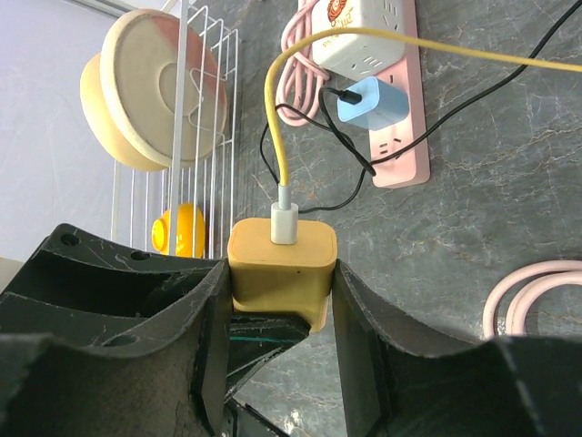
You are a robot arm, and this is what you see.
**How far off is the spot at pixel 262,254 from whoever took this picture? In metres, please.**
0.135 m

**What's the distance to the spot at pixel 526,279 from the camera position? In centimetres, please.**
24.8 cm

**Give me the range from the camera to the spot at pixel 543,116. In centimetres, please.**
24.5 cm

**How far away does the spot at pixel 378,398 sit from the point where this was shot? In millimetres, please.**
73 mm

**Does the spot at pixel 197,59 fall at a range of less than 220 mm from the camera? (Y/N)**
N

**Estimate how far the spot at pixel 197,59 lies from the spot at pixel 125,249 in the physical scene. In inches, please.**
16.0 in

